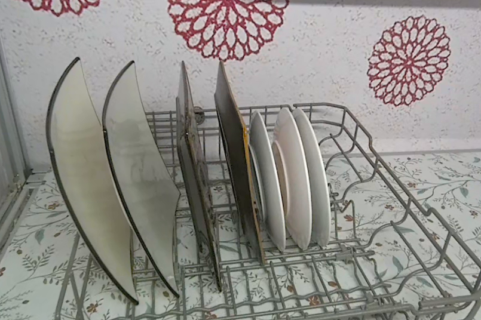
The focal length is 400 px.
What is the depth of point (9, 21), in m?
0.638
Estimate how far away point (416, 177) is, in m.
0.747
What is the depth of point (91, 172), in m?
0.452
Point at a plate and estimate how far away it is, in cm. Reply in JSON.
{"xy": [317, 180], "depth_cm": 48.3}
